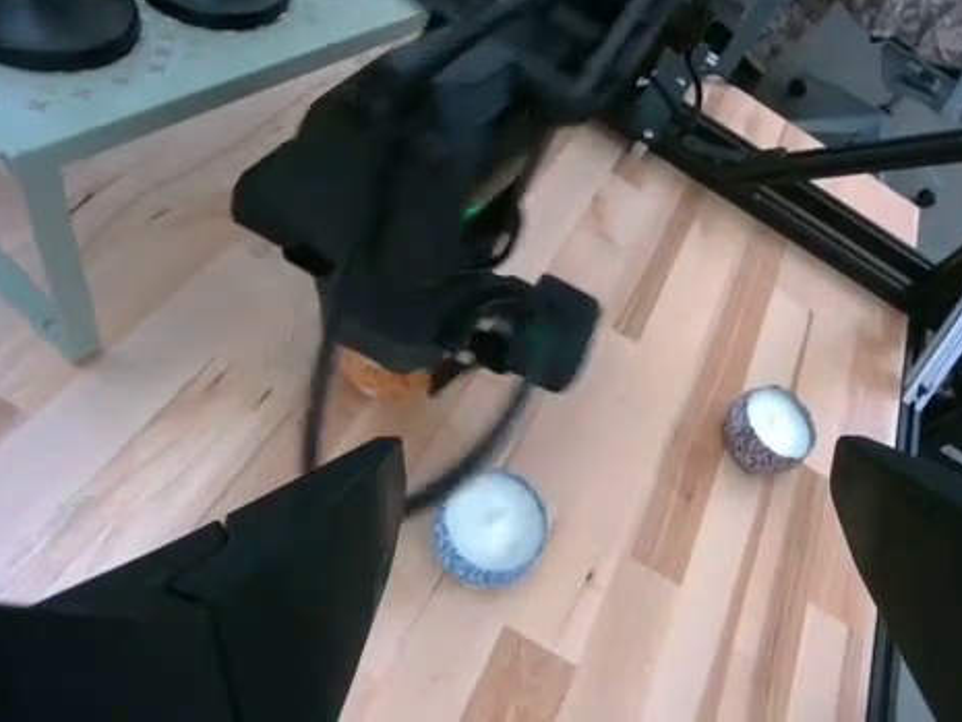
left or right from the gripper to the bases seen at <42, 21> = Left
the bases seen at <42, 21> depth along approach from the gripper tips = 20.0cm
